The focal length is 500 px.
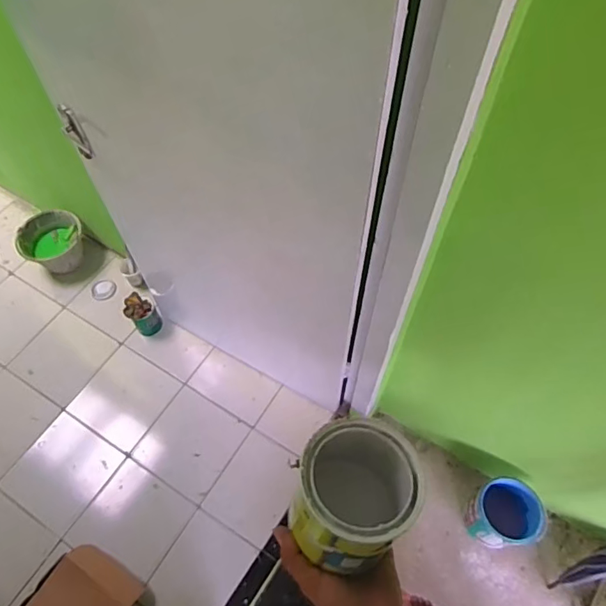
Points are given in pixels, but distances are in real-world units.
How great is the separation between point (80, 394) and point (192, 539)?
2.319ft

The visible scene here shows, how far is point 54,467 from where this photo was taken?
1748 mm

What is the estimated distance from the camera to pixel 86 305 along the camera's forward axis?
2.080 meters

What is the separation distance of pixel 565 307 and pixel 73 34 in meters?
1.231

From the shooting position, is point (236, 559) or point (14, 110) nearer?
point (236, 559)

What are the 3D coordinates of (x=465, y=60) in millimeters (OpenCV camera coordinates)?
(191, -284, 582)

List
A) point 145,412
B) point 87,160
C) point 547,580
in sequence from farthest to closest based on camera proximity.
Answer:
1. point 145,412
2. point 547,580
3. point 87,160

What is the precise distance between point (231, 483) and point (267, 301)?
0.643 meters

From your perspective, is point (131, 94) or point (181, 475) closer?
point (131, 94)

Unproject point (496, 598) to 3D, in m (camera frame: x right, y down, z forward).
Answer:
(0.605, 0.926, 1.554)

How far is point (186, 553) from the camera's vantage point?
1603mm

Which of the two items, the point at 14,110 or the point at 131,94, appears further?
the point at 14,110

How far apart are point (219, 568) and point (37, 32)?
152.9cm

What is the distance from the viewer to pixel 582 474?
4.566 ft

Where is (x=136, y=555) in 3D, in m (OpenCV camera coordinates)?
(-0.536, 0.812, 1.599)

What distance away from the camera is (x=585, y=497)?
1415mm

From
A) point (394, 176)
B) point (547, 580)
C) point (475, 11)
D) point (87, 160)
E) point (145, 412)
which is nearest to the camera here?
point (475, 11)

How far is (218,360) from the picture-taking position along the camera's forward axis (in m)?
1.930

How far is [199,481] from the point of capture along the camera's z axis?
1.717 meters

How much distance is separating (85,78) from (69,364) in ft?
4.065

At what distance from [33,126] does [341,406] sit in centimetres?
161.6

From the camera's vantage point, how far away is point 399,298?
1.055 m

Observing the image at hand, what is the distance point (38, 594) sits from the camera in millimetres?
1470
